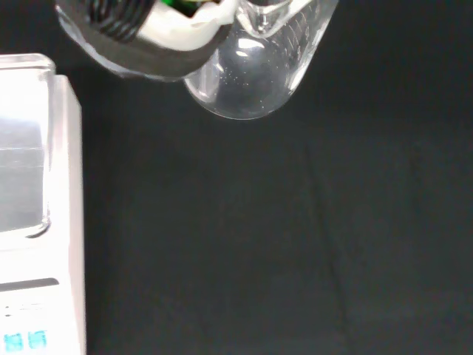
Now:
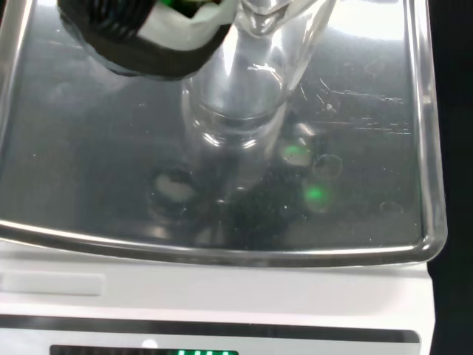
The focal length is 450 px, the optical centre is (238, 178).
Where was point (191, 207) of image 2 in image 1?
out of view
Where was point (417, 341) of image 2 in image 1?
[56, 283]
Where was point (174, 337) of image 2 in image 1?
out of view
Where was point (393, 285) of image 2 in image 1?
[39, 254]
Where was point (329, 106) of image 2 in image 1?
out of view
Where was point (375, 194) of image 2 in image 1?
[18, 203]
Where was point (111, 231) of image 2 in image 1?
out of view
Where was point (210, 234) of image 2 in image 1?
out of view
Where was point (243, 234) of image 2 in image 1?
out of view
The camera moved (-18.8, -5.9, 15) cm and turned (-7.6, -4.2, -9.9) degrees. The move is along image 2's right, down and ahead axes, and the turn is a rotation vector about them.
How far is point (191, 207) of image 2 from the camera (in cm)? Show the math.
Same point in image 1: out of view, so can't triangulate
Depth by eye ≈ 18.2 cm
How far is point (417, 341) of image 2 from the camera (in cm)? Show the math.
Same point in image 1: (56, 283)
Lens distortion: small
With the camera's turn undone = (56, 283) rotated by (7.6, 4.2, 9.9) degrees = (86, 192)
Shift in x = 86 - 417 = -331 px
Pixels from centre = 86 - 238 = -152 px
Depth = (focal length · move right - pixels from centre · move ahead) / shift = (450 · (-18.8) - (-152) · 15) / (-331) = (-8460 - (-2280)) / (-331) = -6180 / (-331) = 18.7 cm
